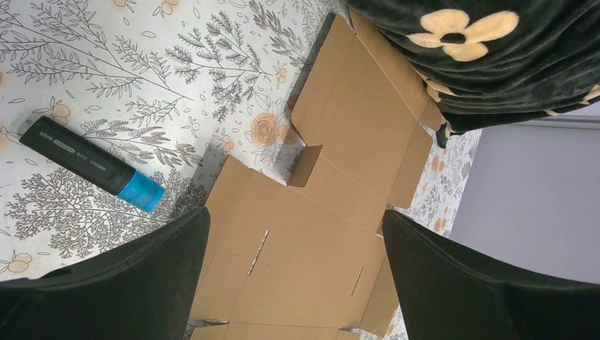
Which side of the image is free of the blue-capped marker located at (56, 143), right or left? Format: JSON
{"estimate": "right"}

Turn this photo upside down. Is the gripper then to the left or right of the blue-capped marker located at (56, 143)? Format: JSON
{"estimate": "left"}

